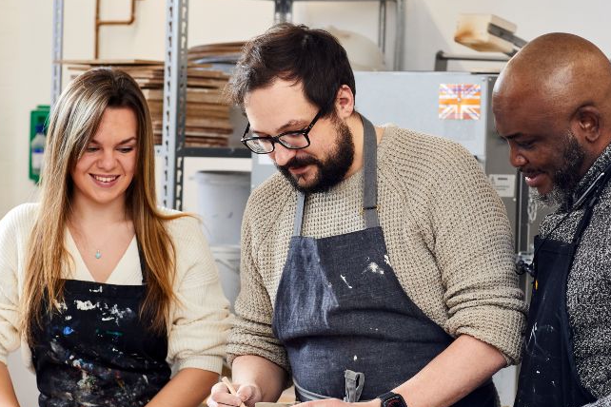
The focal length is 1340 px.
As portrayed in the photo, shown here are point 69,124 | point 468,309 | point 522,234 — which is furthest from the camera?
point 522,234

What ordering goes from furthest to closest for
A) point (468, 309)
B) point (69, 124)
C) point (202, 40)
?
1. point (202, 40)
2. point (69, 124)
3. point (468, 309)

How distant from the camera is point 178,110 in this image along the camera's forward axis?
4.28 meters

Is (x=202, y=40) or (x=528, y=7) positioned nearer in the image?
(x=528, y=7)

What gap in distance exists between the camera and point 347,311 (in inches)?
91.7

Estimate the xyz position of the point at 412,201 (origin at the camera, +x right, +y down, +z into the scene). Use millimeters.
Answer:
(185, -4, 2323)

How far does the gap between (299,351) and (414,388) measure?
0.94ft

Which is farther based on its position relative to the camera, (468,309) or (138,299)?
(138,299)

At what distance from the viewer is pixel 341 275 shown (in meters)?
2.34

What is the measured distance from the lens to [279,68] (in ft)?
7.42

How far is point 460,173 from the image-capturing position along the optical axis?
2.34m

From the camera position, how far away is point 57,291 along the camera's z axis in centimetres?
271

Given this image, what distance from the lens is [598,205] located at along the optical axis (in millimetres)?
2107

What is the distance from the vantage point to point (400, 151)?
238 cm

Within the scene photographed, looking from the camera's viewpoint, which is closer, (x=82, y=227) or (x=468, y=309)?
(x=468, y=309)

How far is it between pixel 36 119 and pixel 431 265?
3.61 m

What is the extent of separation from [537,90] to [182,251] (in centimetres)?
94

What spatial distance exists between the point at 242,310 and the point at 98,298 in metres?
0.36

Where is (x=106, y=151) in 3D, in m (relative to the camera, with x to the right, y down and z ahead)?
(-0.39, -0.10, 2.67)

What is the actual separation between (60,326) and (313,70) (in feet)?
2.66

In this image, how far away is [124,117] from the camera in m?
2.71

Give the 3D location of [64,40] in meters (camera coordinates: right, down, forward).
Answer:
(-1.02, -0.69, 5.73)

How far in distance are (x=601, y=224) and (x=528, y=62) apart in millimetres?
293
